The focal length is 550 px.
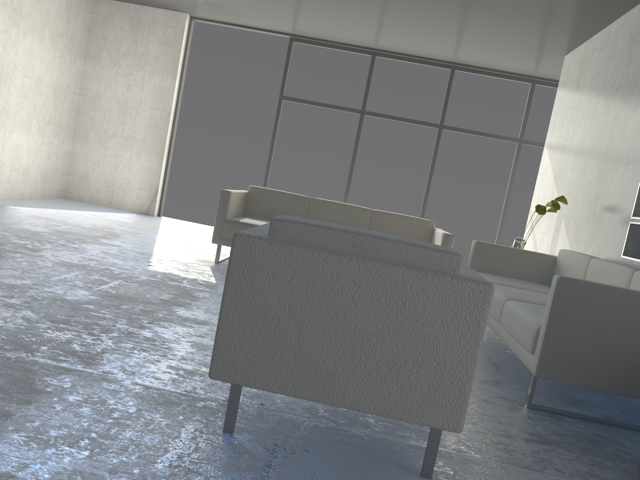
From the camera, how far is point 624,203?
3652 millimetres

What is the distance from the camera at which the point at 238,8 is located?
6.08 m

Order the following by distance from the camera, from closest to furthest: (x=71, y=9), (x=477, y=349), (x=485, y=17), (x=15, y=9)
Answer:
1. (x=477, y=349)
2. (x=485, y=17)
3. (x=15, y=9)
4. (x=71, y=9)

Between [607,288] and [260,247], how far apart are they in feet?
5.00

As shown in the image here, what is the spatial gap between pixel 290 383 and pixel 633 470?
1.30 metres

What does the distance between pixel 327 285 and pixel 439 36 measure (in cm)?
485

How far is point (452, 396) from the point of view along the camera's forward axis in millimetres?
1557

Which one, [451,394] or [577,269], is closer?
[451,394]

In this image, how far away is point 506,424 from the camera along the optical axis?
7.06ft

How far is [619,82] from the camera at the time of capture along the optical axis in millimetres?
4106

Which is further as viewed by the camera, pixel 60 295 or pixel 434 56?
pixel 434 56

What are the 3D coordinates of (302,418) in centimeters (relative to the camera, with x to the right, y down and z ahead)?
(-6, 59, 184)

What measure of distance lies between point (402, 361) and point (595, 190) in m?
3.25

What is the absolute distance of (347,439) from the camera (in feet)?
5.74

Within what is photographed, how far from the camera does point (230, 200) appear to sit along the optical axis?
4439mm

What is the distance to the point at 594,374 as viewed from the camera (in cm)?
230

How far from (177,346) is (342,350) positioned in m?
1.00

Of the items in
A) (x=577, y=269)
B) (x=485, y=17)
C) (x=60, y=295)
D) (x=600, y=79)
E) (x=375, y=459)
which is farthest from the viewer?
(x=485, y=17)

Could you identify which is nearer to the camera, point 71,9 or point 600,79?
point 600,79

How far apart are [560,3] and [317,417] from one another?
12.8 feet

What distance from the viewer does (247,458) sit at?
1520mm

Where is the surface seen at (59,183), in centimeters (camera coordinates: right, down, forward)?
(-322, -70, 685)

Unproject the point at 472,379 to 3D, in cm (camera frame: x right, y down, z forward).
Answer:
(43, 39, 155)
